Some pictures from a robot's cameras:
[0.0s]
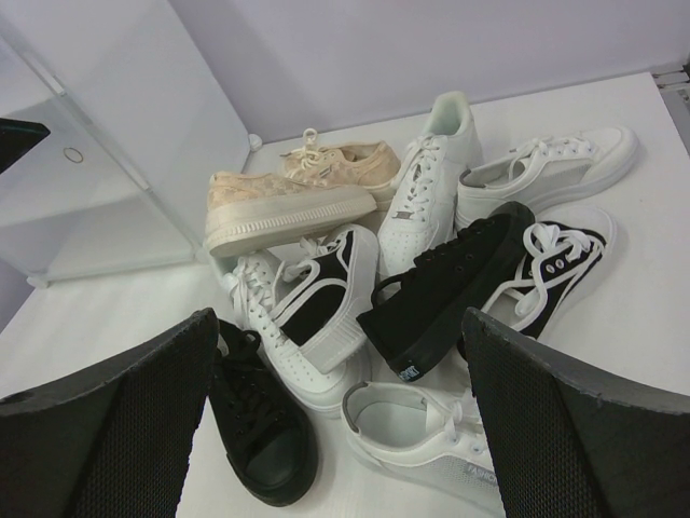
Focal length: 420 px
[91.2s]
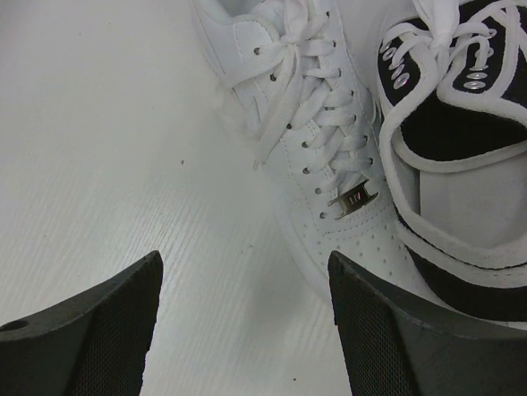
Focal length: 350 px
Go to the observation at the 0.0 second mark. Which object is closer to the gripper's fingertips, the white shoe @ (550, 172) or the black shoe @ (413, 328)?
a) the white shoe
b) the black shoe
b
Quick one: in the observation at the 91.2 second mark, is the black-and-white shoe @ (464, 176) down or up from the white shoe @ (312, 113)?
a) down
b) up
a
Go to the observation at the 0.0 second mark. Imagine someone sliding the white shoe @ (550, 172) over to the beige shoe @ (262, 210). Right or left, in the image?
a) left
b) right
a
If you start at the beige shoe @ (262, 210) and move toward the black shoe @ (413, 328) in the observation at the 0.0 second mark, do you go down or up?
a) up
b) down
b
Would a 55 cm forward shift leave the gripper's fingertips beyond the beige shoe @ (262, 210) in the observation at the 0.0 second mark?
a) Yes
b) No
a
